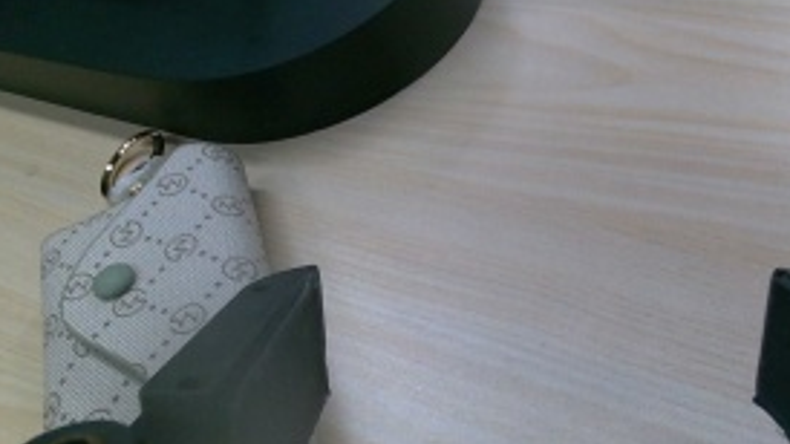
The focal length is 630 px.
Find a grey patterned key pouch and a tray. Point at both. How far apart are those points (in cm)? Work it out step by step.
Grey patterned key pouch: at (145, 269), depth ≈ 15.8 cm
Tray: at (226, 30), depth ≈ 25.5 cm
Gap across the image ≈ 9.9 cm
Depth gap = 25.5 - 15.8 = 9.7 cm
Distance = √(gap across the image² + depth gap²) = √(9.9² + 9.7²) = 13.9 cm
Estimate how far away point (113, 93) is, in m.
0.220
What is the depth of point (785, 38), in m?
0.192
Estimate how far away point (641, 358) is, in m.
0.148
